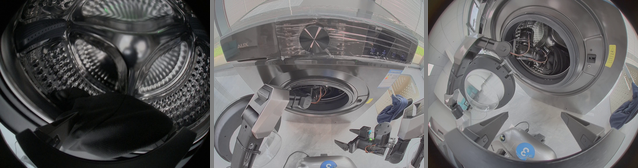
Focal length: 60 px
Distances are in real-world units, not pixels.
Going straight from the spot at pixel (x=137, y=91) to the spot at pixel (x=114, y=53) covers 190 mm.
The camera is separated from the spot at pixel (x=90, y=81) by 274 mm.
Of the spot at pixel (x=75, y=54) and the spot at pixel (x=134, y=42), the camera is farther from the spot at pixel (x=75, y=54).
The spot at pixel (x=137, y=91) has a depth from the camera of 233 mm.
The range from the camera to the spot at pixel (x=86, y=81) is 269 mm.
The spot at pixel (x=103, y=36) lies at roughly 127 mm from the camera.
